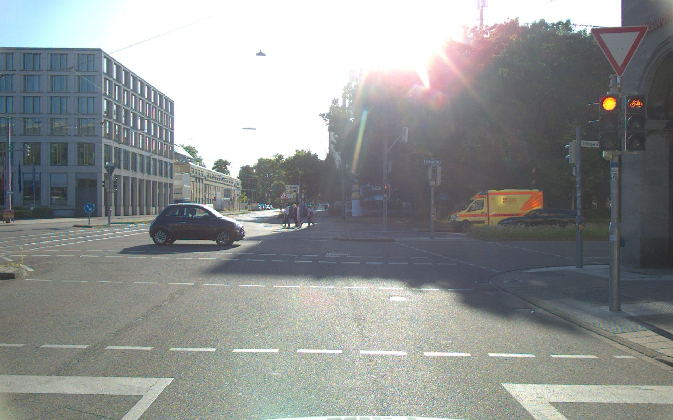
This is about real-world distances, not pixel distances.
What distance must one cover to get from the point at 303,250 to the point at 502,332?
12.9 meters

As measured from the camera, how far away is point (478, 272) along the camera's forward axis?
14297 mm

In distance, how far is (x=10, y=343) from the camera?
6.29 metres

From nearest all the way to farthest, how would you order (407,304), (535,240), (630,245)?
(407,304), (630,245), (535,240)

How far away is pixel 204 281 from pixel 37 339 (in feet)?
16.9

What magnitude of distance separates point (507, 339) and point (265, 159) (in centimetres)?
7379

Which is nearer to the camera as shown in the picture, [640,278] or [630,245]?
[640,278]

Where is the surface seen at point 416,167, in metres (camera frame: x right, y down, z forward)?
(5.75, -2.87, 43.56)

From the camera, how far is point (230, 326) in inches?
295

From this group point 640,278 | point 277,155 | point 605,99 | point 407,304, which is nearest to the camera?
point 605,99

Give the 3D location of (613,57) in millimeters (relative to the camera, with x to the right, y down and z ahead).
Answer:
(4141, -2178, 8641)

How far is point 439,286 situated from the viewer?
11772 millimetres

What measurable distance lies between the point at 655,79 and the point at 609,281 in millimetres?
5130

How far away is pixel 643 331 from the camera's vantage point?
24.0 ft

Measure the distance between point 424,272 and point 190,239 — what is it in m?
10.4

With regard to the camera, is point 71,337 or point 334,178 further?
point 334,178

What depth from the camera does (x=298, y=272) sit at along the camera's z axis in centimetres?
1375

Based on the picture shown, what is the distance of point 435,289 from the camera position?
11.4 metres

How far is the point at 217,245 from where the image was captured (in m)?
21.4

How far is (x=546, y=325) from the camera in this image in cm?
790

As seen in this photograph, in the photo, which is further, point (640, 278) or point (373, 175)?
point (373, 175)

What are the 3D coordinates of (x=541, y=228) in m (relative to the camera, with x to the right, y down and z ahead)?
(8.83, 0.92, 25.07)

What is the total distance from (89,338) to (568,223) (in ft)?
78.1
